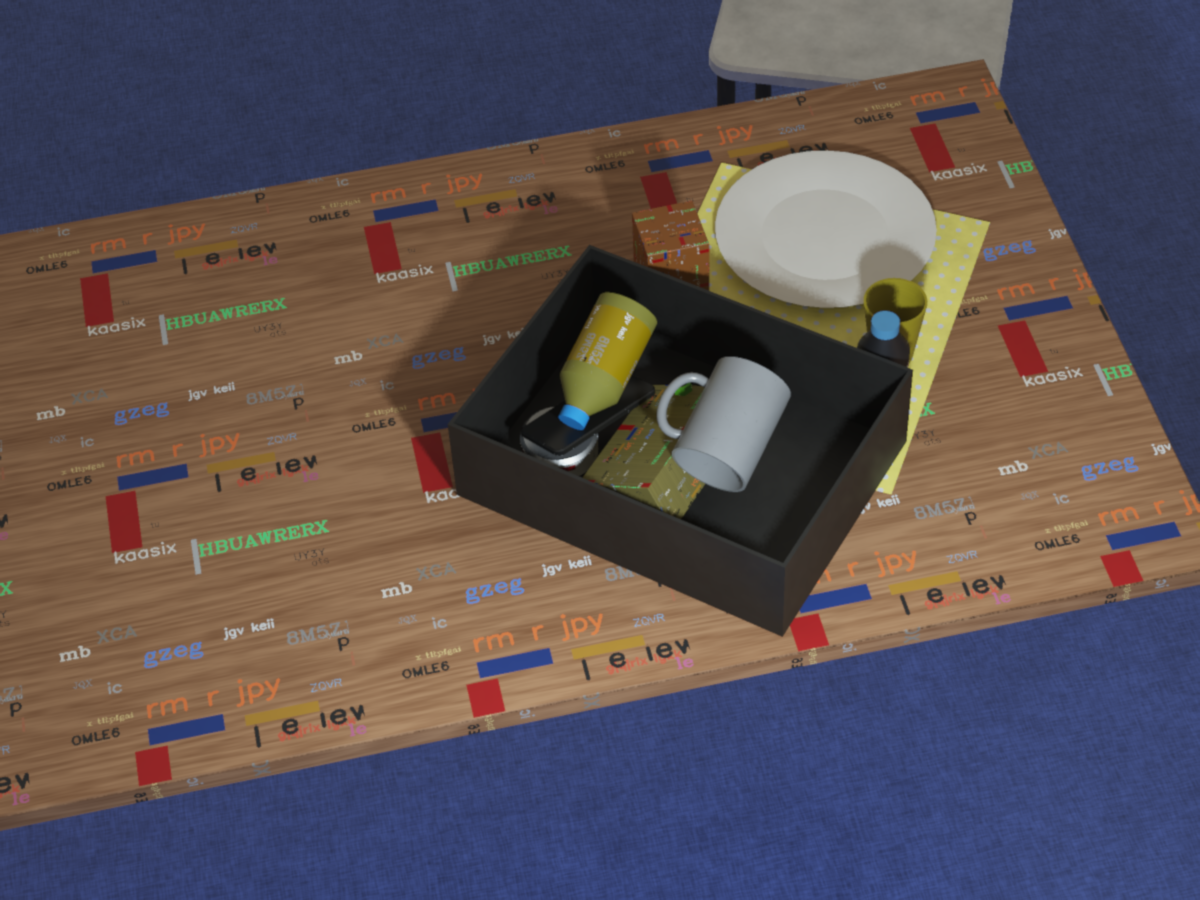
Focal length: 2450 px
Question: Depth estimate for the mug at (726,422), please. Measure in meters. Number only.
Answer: 2.53

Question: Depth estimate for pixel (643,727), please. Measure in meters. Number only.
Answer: 3.48

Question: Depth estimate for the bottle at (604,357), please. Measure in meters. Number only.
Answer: 2.61

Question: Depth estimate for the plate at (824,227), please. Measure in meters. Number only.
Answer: 2.92

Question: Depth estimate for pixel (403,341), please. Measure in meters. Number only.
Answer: 2.83

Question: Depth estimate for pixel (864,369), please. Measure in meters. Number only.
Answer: 2.65

